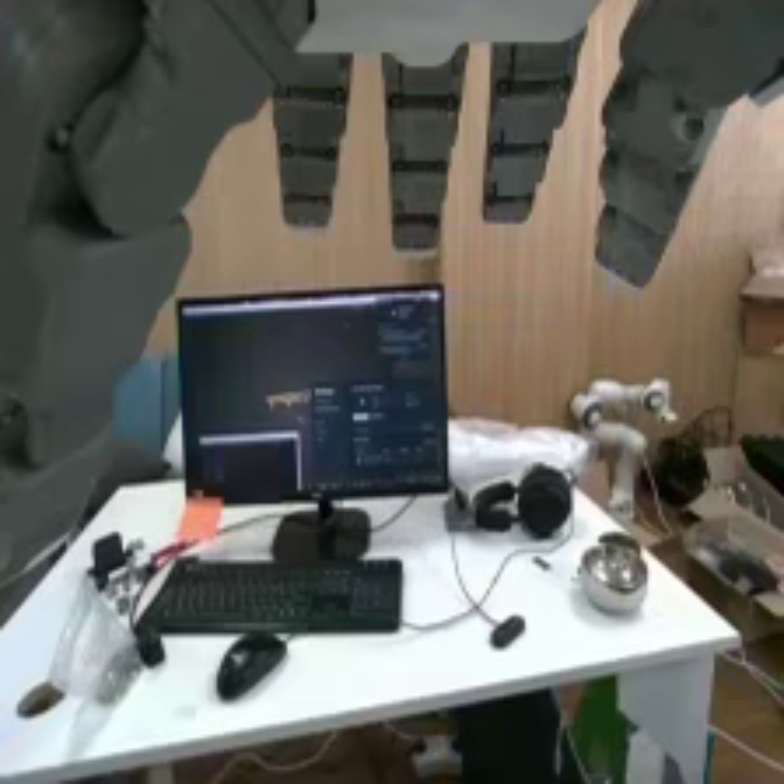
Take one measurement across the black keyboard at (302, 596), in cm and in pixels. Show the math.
Real size ≈ 43.0 cm
Opposite edges: (159, 596), (400, 596)
Apparent size = 400 − 159 = 241 px
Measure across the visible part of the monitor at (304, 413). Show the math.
Real size ≈ 54.0 cm
Opposite edges: (183, 419), (445, 407)
Apparent size = √((445 − 183)² + (419 − 407)²) = 262 px
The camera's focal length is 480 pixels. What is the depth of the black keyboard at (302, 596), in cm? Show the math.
Distance = focal length × real size / apparent size = 480 × 43.0 / 241 = 85.6 cm
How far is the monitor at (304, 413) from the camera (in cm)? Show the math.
Distance = focal length × real size / apparent size = 480 × 54.0 / 262 = 98.9 cm
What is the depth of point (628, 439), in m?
2.659
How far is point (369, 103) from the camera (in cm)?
260.1
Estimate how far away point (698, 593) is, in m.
2.053
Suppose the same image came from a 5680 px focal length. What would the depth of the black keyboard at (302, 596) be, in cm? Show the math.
Distance = focal length × real size / apparent size = 5680 × 43.0 / 241 = 1013.4 cm
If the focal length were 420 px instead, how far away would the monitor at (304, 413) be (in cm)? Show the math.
Distance = focal length × real size / apparent size = 420 × 54.0 / 262 = 86.6 cm
